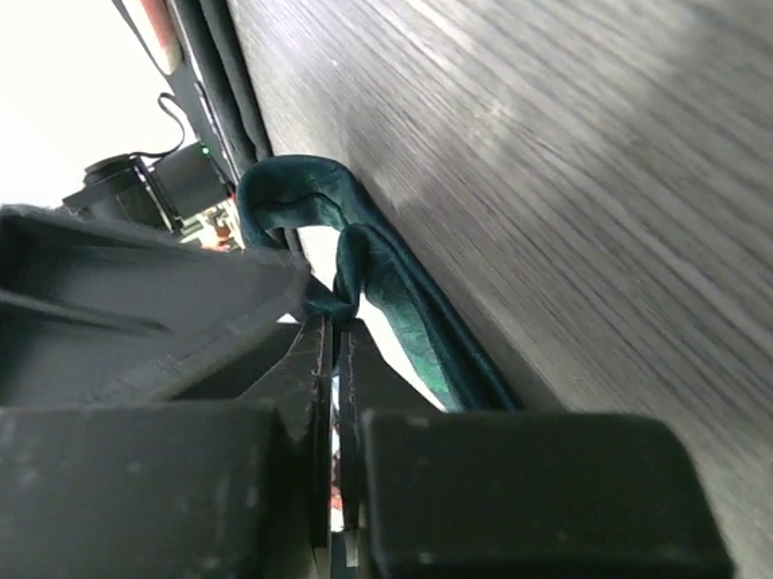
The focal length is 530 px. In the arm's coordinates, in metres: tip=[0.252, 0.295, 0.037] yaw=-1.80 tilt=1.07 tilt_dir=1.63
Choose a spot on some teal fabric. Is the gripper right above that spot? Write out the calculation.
Teal fabric: at (389, 278)
Going straight down, the gripper lands at: (399, 294)
Error right in the image ≈ -0.006 m
Error up in the image ≈ 0.000 m
Image right, in the arm's axes = (cos(yaw), sin(yaw)) = (cos(-1.80), sin(-1.80)) = (-0.227, -0.974)
Image up, in the arm's axes = (-sin(yaw), cos(yaw)) = (0.974, -0.227)
Move = error right * image right + error up * image up = -0.006 * (-0.227, -0.974) + 0.000 * (0.974, -0.227) = (0.001, 0.006) m
New position = tip + move = (0.252, 0.295) + (0.001, 0.006) = (0.253, 0.301) m
Distance to move = sqrt(0.001^2 + 0.006^2) = 0.006 m
Lined up (within 0.02 m)? 0.006 < 0.02, so yes
